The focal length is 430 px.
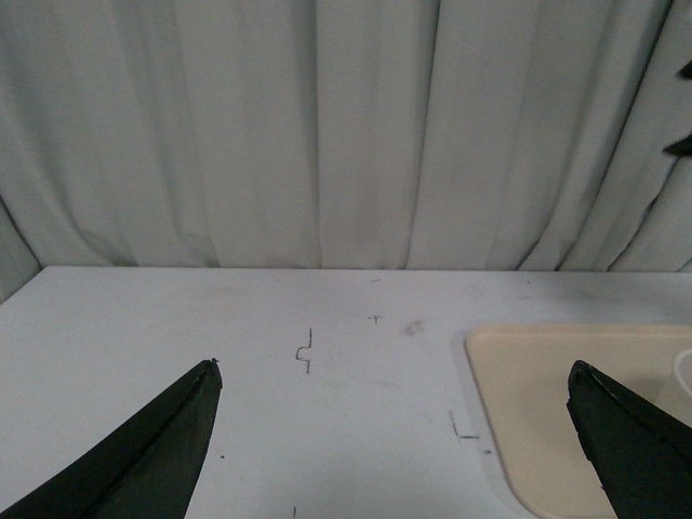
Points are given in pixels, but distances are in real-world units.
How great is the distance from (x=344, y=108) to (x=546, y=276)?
363mm

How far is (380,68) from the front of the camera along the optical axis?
428 mm

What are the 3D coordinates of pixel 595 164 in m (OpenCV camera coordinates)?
(0.290, -0.117, 0.498)

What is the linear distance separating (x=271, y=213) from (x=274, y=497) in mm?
325

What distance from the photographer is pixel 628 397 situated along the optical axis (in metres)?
0.085

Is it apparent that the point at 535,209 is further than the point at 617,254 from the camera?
No

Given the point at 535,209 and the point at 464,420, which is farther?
the point at 535,209

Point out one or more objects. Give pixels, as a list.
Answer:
- plate [540, 389]

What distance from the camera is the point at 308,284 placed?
1.895 feet

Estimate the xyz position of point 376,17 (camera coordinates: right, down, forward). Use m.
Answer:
(0.029, -0.233, 0.402)

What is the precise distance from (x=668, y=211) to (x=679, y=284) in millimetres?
122

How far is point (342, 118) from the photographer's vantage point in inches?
18.01

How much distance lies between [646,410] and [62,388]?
48.6 centimetres

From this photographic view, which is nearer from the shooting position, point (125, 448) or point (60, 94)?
point (125, 448)

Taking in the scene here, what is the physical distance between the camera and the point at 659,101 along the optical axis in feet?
1.467

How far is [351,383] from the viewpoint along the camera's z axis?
42.9 centimetres

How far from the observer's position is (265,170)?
0.500 metres

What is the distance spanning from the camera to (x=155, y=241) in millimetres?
575
